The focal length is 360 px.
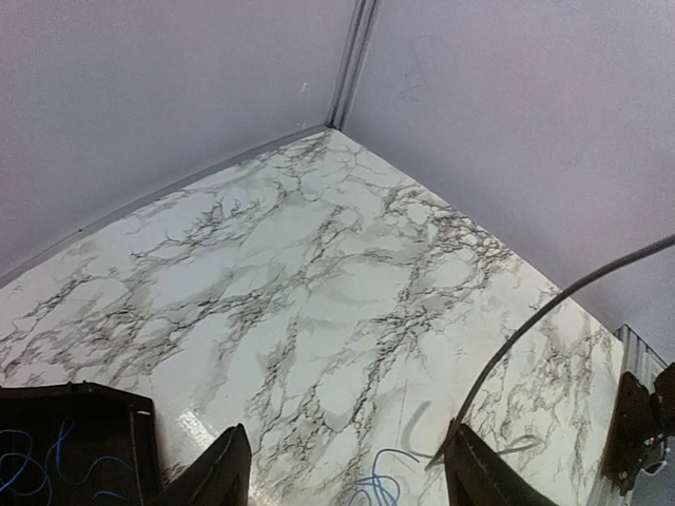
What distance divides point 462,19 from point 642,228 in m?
0.452

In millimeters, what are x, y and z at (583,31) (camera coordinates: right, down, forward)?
(347, -332, 361)

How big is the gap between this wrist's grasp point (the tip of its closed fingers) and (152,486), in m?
0.233

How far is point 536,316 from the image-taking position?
17.87 inches

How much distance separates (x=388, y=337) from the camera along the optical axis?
40.3 centimetres

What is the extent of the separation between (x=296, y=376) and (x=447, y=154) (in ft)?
1.587

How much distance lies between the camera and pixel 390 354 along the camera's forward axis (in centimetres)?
38.9

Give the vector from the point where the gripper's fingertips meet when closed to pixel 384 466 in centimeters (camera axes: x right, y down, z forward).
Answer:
(3.8, 14.7, 21.2)

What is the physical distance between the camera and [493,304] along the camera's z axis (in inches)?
18.72

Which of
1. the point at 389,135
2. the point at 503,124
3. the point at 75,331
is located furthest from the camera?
the point at 389,135

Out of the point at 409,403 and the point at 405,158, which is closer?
the point at 409,403

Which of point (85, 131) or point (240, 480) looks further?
point (85, 131)

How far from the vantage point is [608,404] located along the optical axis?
0.397 meters

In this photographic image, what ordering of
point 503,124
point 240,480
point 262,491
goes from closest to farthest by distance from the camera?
point 240,480, point 262,491, point 503,124

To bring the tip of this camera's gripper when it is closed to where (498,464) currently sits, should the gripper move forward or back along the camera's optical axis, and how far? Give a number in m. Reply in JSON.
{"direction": "back", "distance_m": 0.026}

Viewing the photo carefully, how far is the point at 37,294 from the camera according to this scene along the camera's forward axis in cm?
32.0

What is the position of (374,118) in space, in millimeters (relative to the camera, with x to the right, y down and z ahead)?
(63, -289, 687)

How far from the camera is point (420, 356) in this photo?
39.5 centimetres

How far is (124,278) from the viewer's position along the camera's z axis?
0.369m

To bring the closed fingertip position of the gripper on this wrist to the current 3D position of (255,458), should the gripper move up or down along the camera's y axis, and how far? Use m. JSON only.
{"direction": "down", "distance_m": 0.128}

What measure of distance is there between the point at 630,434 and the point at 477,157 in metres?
0.524

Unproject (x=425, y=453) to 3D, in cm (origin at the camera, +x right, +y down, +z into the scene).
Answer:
(8.3, 19.7, 32.0)

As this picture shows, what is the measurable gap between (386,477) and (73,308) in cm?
38.5

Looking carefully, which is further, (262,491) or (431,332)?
(431,332)

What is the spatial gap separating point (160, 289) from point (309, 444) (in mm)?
237

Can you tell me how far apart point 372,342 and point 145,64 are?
1.433 ft

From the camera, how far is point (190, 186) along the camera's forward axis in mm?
494
